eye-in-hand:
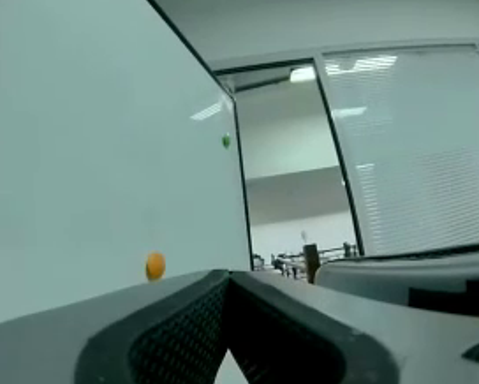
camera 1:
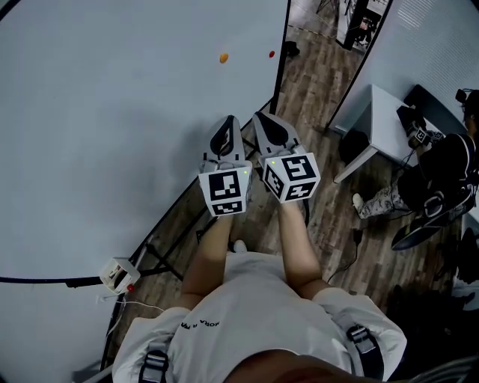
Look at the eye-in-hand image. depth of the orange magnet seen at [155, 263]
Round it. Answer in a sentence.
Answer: Its depth is about 30cm.
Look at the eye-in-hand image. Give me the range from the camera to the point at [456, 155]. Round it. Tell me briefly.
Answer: 127cm from the camera.
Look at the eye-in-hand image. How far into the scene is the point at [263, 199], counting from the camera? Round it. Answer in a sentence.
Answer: The point at [263, 199] sits about 333cm away.
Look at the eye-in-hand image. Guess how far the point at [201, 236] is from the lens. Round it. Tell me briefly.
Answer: Roughly 42cm.
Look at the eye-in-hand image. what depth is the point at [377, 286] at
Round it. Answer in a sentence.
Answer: The camera is 9cm from the point at [377, 286].
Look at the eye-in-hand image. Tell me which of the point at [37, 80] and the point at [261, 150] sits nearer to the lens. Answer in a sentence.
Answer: The point at [37, 80] is the nearer one.
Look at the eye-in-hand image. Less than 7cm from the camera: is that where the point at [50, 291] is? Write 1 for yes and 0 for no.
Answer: 0
